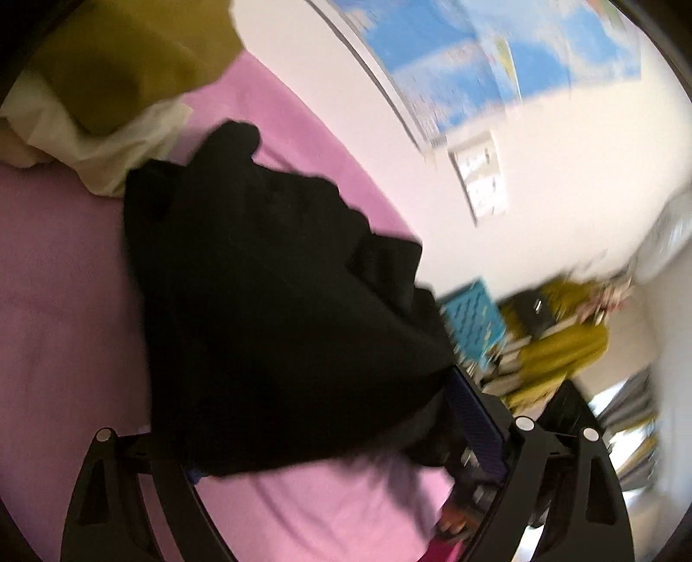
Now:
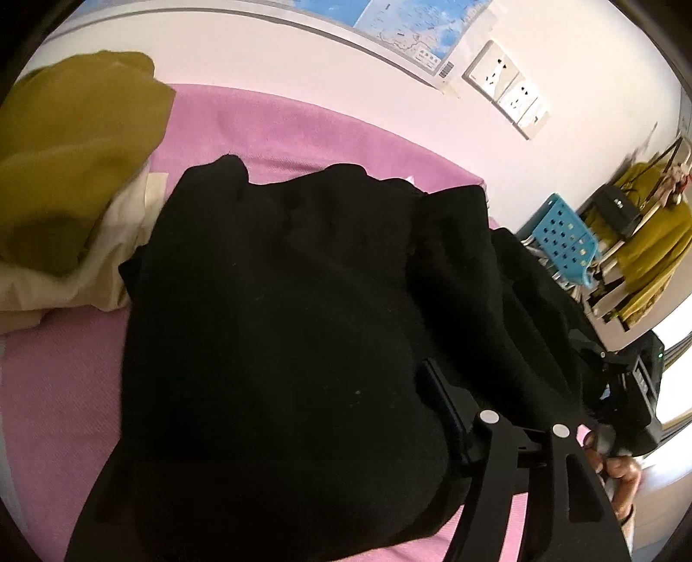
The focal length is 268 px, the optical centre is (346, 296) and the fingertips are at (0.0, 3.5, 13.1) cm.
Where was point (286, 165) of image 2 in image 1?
[275, 157]
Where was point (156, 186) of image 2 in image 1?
[182, 115]
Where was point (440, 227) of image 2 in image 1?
[380, 253]
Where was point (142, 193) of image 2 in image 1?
[175, 112]
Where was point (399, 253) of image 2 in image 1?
[342, 257]
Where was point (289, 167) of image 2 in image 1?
[277, 159]
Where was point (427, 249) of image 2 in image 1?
[363, 264]
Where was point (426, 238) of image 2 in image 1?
[365, 256]
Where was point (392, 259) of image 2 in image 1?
[336, 258]
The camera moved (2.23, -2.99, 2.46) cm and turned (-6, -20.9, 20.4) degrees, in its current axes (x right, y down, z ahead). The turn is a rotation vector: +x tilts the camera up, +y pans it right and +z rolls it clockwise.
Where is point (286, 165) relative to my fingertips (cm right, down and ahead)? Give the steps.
In image 1: (275, 157)
Lens distortion: too large to triangulate
Depth ≈ 27.7 cm
Right of the camera ≈ -6.9 cm
Down from the camera ≈ -15.0 cm
From the fingertips = (right, down, depth) − fingertips = (-6.9, -15.0, 27.7) − (0.0, 3.5, 13.1) = (-6.9, -18.5, 14.6) cm
Between the fingers? no
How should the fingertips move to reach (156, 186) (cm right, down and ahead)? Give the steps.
In image 1: (182, 115)
Lens distortion: too large to triangulate
Depth ≈ 12.9 cm
Right of the camera ≈ -12.2 cm
Down from the camera ≈ -7.0 cm
From the fingertips = (right, down, depth) − fingertips = (-12.2, -7.0, 12.9) − (0.0, 3.5, 13.1) = (-12.2, -10.5, -0.2) cm
Between the fingers? no
